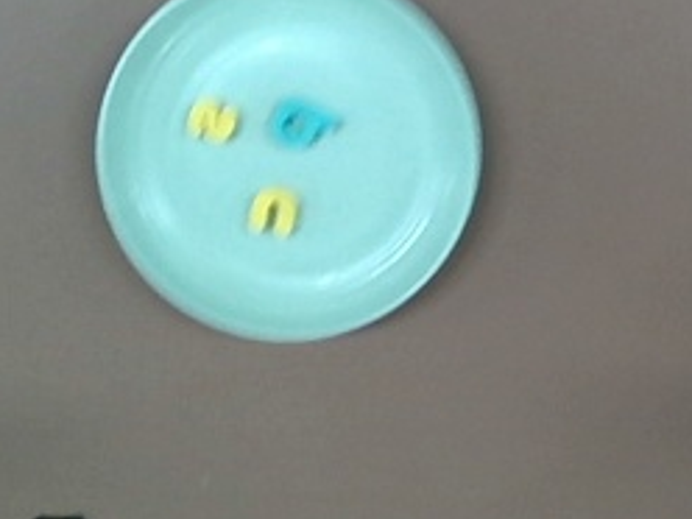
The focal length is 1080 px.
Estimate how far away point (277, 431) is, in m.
0.612
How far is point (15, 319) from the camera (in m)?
0.598
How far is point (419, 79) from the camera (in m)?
0.581
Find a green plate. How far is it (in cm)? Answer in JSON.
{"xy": [350, 96], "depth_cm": 58.5}
